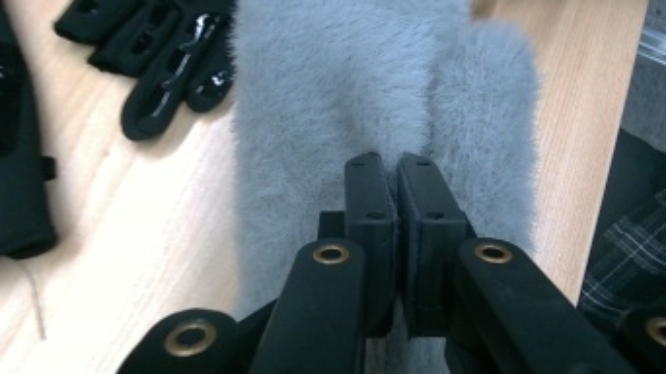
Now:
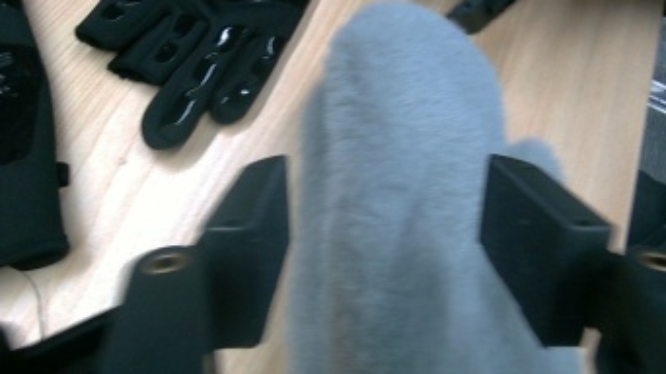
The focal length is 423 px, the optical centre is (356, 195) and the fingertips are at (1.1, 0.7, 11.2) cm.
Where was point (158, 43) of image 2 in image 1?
[134, 35]
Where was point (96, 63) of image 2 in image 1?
[77, 57]
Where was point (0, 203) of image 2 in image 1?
out of view
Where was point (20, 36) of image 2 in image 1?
[0, 34]
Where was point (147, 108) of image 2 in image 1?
[125, 100]
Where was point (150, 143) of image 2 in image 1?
[130, 135]
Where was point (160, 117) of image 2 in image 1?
[138, 110]
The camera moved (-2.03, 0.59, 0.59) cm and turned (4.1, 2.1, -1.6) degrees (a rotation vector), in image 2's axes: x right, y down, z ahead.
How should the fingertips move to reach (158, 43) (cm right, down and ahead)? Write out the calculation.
In image 1: (134, 35)
Lens distortion: small
With the camera's turn undone = (134, 35) rotated by (-4.1, -2.1, 1.6) degrees = (124, 60)
Disparity in x = 124 − 158 = -34 px
Pixels from centre = 124 − 356 = -232 px
Depth = (focal length × move right − pixels from centre × move ahead) ÷ disparity = (423 × (-2.03) − (-232) × 0.59) ÷ (-34) = (-858.69 − (-136.88)) ÷ (-34) = -721.81 ÷ (-34) = 21.2 cm
Right of the camera = (x − centre x) × depth ÷ focal length = (158 − 356) × 21.2 ÷ 423 = -9.9 cm
Down from the camera = (y − centre y) × depth ÷ focal length = (43 − 195) × 21.2 ÷ 423 = -7.6 cm
From the fingertips = (right, down, depth) − fingertips = (-9.9, -7.6, 21.2) − (1.1, 0.7, 11.2) = (-11.0, -8.3, 10.0) cm
Between the fingers? no
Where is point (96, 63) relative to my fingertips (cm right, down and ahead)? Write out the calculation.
In image 1: (77, 57)
Lens distortion: small
With the camera's turn undone = (77, 57) rotated by (-4.1, -2.1, 1.6) degrees = (64, 79)
Disparity in x = 64 − 96 = -32 px
Pixels from centre = 64 − 356 = -292 px
Depth = (focal length × move right − pixels from centre × move ahead) ÷ disparity = (423 × (-2.03) − (-292) × 0.59) ÷ (-32) = (-858.69 − (-172.28)) ÷ (-32) = -686.41 ÷ (-32) = 21.5 cm
Right of the camera ≈ -13.4 cm
Down from the camera ≈ -6.8 cm
From the fingertips = (right, down, depth) − fingertips = (-13.4, -6.8, 21.5) − (1.1, 0.7, 11.2) = (-14.5, -7.5, 10.3) cm
Between the fingers? no
